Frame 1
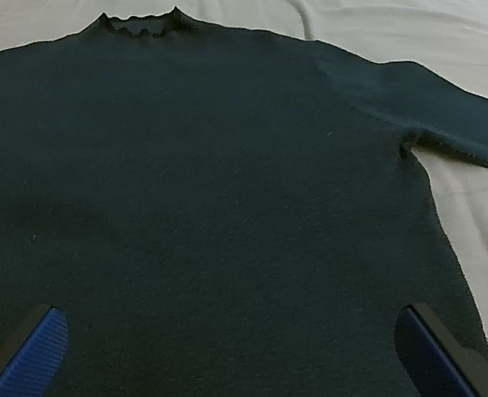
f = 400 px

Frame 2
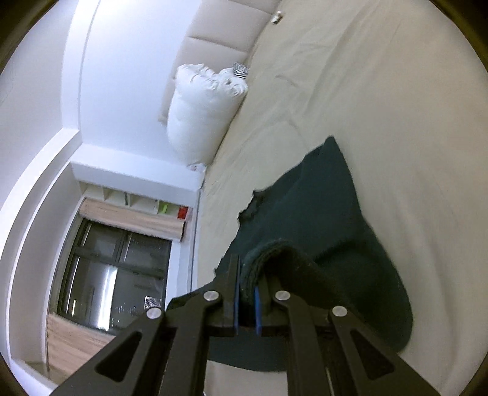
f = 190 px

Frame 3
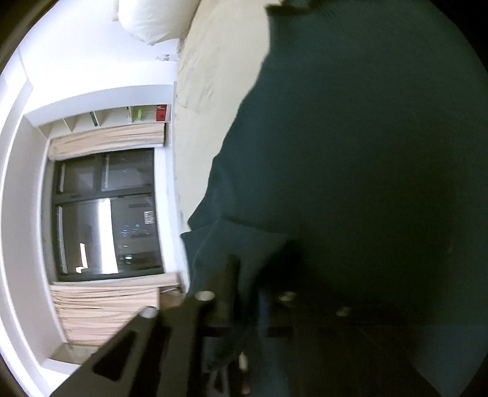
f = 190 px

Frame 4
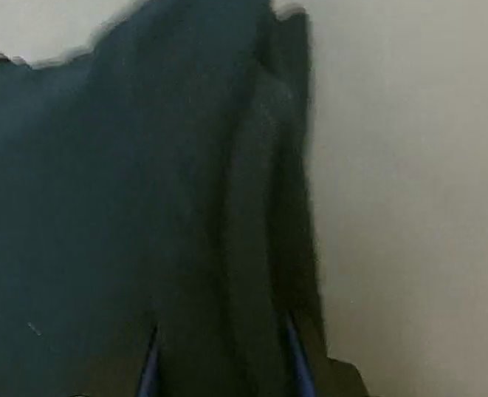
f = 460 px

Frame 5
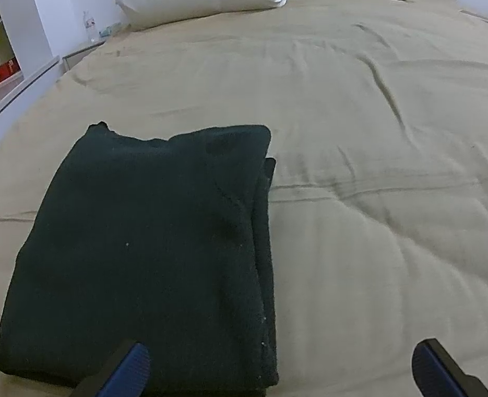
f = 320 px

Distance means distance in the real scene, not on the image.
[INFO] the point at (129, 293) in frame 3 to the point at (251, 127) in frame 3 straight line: 81.3in
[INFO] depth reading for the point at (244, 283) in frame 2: 3.8in
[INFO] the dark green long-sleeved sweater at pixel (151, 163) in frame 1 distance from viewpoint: 10.4in
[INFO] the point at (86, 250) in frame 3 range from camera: 62.4in
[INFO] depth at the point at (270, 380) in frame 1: 7.2in
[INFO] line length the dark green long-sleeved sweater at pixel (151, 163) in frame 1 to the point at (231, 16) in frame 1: 10.1in
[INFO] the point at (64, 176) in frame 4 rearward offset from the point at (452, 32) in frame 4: 1.6in
